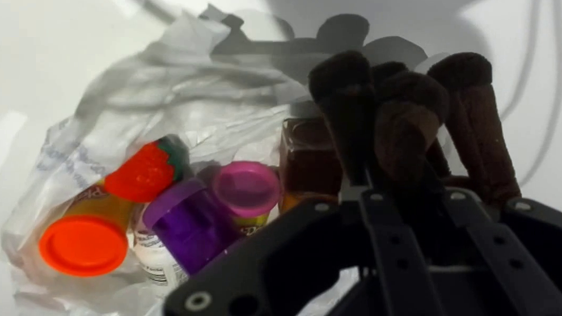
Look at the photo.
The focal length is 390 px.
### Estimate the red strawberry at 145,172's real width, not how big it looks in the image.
3.1cm

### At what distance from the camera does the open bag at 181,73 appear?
23.4cm

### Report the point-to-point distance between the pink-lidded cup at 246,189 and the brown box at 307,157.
5.6cm

